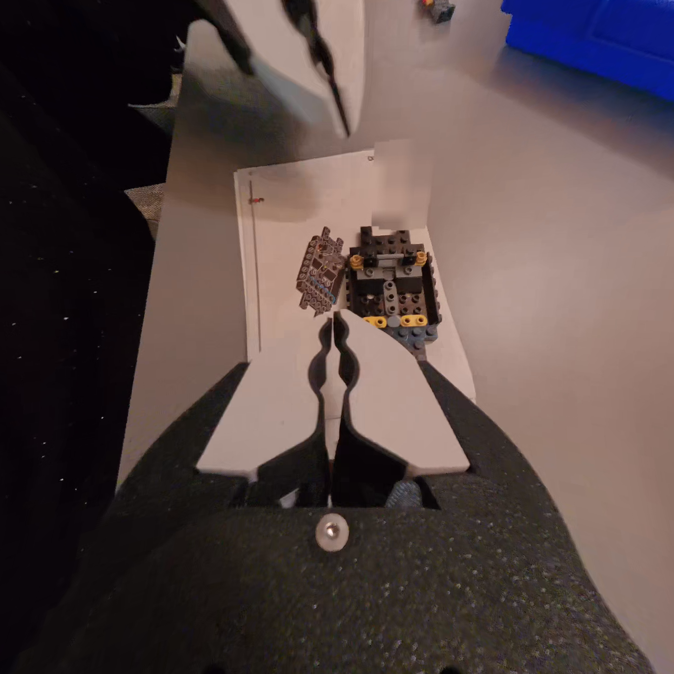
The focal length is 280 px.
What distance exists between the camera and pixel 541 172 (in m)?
0.204

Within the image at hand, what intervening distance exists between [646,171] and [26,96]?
1.420ft

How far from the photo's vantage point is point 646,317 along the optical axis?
174mm

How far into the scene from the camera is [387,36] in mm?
245

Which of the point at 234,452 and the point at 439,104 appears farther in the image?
the point at 439,104

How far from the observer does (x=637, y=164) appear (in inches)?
7.99

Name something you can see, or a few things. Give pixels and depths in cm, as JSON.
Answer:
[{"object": "booklet", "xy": [284, 233], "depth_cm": 19.7}]

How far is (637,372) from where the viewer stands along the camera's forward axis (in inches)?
6.51

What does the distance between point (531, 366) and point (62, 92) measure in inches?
15.65

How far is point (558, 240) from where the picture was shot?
0.622 ft

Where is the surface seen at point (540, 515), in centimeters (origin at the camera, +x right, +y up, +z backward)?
(4.0, -3.5, -5.5)

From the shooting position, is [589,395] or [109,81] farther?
[109,81]

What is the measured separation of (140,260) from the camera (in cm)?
21.0

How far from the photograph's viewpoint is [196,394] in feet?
0.557

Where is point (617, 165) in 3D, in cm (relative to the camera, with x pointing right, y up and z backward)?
(20.2, 12.4, -20.3)

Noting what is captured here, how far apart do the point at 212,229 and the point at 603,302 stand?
262 millimetres

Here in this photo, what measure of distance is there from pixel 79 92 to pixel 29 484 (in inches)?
11.51

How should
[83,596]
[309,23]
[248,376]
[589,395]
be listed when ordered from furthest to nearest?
1. [589,395]
2. [309,23]
3. [248,376]
4. [83,596]
